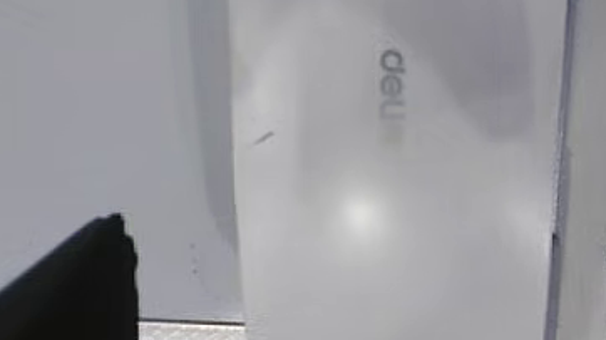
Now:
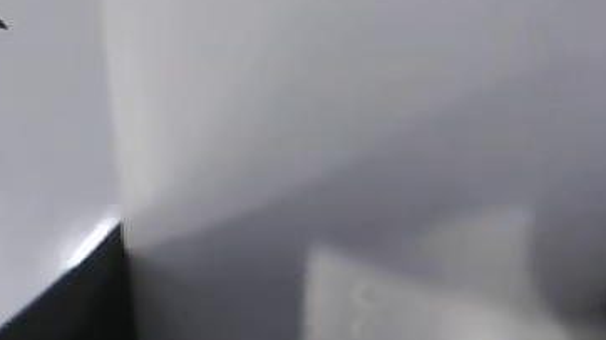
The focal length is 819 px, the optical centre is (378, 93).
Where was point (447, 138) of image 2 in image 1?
out of view
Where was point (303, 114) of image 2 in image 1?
out of view
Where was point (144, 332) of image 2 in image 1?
on the gripper
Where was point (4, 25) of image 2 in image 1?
out of view
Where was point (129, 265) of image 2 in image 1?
on the gripper
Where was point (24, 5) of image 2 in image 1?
out of view
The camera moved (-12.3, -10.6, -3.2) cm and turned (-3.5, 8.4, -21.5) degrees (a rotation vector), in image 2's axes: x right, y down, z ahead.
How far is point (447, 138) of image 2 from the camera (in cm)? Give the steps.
Same point in image 1: out of view, so can't triangulate
Depth ≈ 9.9 cm
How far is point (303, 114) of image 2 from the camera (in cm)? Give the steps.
Same point in image 1: out of view, so can't triangulate
Depth ≈ 9.8 cm
